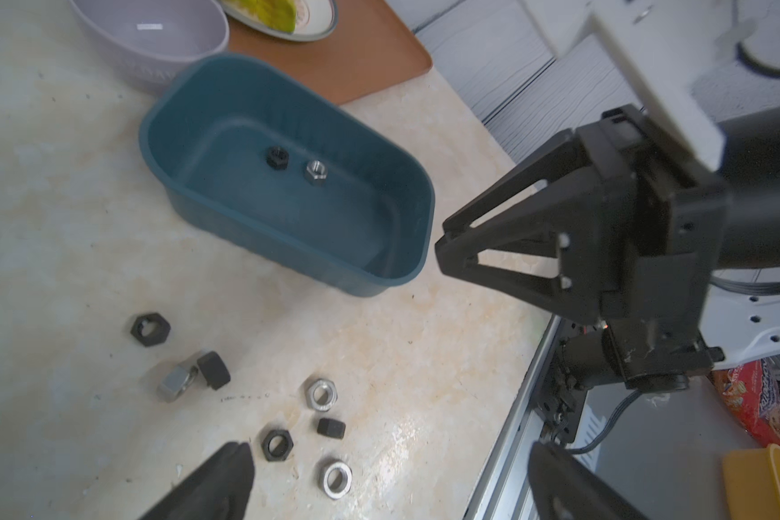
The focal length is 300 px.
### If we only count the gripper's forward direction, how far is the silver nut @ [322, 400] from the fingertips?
12.4 cm ahead.

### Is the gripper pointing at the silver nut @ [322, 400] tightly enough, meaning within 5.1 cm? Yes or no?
No

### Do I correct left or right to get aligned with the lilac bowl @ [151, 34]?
For the lilac bowl @ [151, 34], it's left.

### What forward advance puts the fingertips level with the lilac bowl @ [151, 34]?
That'd be 30.4 cm.

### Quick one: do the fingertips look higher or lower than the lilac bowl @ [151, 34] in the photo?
The fingertips are lower in the photo.

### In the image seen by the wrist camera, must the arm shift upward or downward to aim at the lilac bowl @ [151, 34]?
Up, toward the lilac bowl @ [151, 34].

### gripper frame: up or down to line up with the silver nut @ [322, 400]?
It's down in the gripper's frame.

